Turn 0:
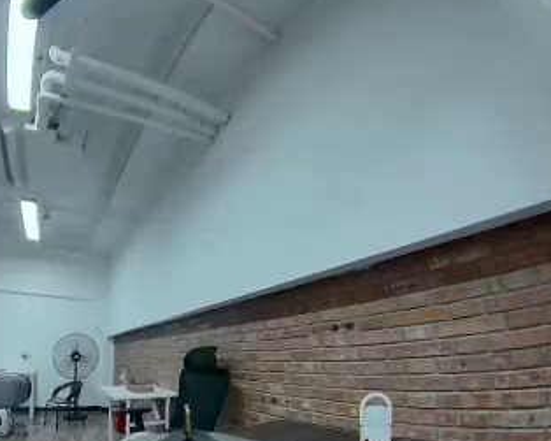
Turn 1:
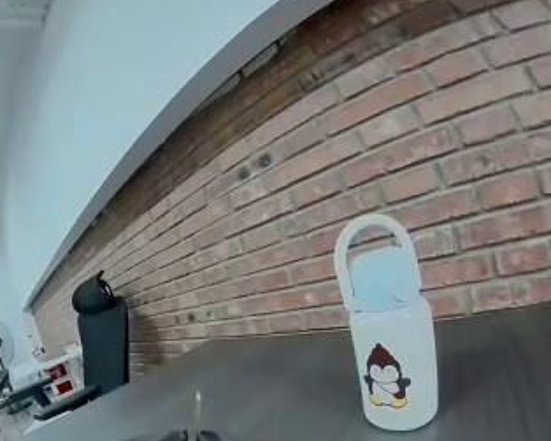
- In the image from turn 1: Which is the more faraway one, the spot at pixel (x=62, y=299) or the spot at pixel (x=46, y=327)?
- the spot at pixel (x=46, y=327)
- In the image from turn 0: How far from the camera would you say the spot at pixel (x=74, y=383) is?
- 8.5 ft
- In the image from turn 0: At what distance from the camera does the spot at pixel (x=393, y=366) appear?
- 3.0 ft
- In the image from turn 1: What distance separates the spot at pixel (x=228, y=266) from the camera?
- 2.5 ft
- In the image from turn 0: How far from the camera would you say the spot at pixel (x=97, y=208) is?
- 10.9 ft
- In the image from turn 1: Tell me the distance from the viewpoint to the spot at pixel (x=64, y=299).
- 5.5 ft
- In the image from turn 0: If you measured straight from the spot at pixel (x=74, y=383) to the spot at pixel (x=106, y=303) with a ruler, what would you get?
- 5.3 ft
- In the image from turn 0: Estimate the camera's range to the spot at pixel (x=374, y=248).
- 3.3 ft
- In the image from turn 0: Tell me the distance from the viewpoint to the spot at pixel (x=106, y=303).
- 12.8 ft
